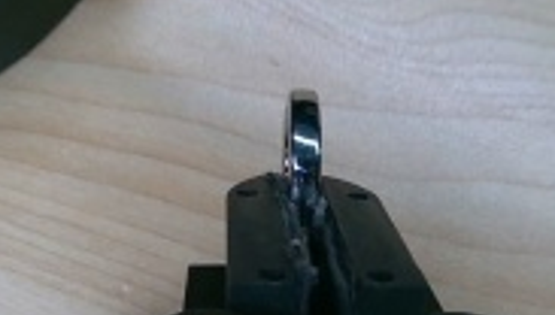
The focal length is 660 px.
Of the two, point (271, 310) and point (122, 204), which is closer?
point (271, 310)

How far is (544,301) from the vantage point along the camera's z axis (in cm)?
15.8

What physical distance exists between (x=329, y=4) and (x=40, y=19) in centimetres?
7.1

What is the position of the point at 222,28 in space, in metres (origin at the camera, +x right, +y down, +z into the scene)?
(-0.014, -0.032, 0.170)

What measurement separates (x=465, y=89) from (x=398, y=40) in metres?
0.020

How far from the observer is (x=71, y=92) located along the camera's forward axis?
0.547ft

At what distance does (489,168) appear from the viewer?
16.4 centimetres

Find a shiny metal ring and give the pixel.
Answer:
(301,131)

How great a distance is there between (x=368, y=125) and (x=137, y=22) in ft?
0.210

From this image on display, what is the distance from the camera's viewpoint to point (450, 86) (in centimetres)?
16.7

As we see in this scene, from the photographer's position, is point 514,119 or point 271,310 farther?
point 514,119

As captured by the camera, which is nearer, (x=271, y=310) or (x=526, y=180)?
(x=271, y=310)

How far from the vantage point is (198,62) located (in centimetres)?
16.8

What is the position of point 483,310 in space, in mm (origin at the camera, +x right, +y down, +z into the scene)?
(49, 37, 158)

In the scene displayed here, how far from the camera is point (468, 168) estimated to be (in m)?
0.164

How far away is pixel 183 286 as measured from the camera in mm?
158

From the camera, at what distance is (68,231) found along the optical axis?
0.161 m
